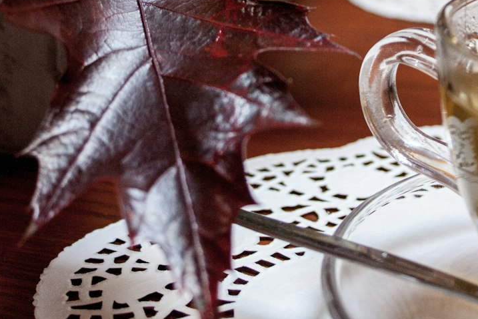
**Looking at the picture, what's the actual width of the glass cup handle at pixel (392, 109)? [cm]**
2.7

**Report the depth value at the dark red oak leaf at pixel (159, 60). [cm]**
45.1

